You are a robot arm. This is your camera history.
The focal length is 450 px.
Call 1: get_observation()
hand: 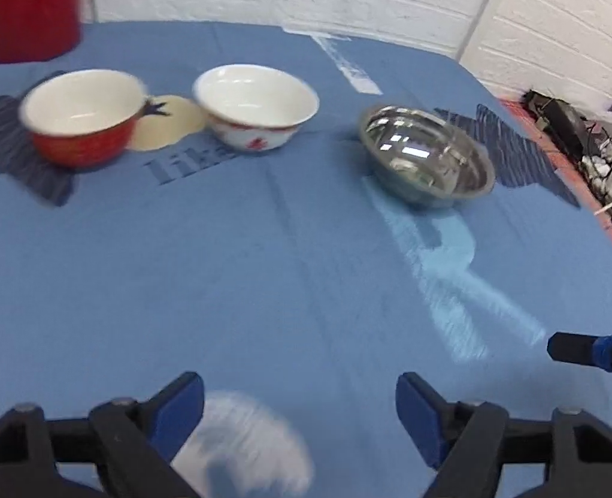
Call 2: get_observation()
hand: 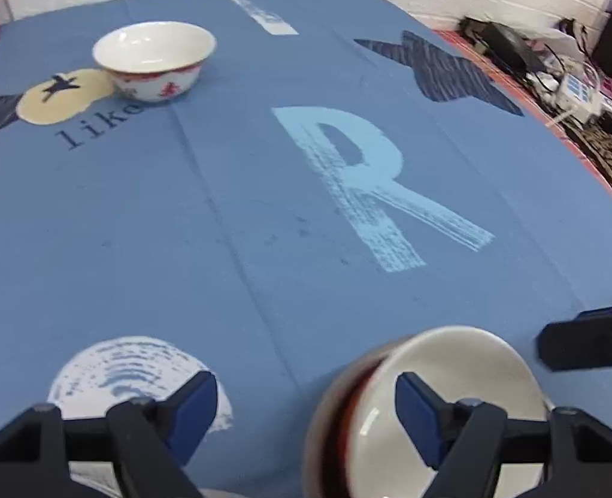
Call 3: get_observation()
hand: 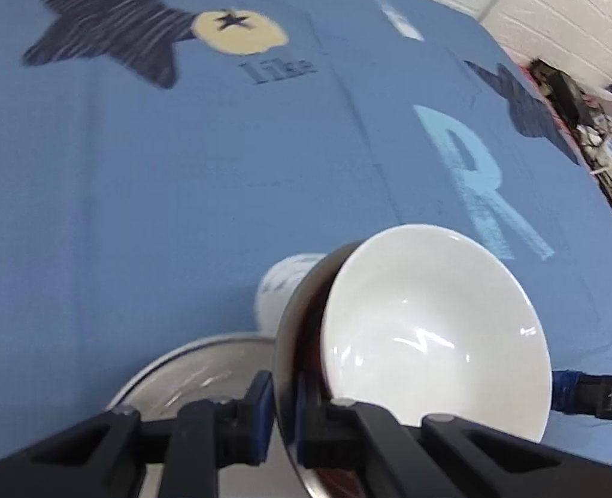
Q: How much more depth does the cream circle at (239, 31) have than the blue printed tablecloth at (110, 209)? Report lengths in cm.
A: 16.9
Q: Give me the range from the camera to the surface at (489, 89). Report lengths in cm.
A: 61.8
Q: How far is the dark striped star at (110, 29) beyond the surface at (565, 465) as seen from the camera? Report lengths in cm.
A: 31.8
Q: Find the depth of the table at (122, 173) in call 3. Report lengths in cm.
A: 30.0
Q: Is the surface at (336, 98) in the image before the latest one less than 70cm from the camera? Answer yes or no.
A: yes
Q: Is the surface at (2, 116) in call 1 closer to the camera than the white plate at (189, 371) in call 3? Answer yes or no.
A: no
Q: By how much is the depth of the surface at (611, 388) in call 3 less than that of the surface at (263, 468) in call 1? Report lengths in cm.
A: 8.9
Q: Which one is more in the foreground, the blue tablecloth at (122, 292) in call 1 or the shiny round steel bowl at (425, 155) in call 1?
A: blue tablecloth
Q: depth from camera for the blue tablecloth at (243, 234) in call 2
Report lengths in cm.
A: 30.9
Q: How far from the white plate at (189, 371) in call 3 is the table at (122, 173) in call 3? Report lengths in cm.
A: 16.5
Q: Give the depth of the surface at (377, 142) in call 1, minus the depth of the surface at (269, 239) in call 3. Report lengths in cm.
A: 12.3
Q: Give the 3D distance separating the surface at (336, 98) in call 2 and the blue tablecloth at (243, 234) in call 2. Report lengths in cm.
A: 21.8
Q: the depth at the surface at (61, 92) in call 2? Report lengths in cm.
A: 38.8
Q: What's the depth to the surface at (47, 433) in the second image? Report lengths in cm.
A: 7.7
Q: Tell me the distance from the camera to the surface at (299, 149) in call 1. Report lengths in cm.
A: 44.2
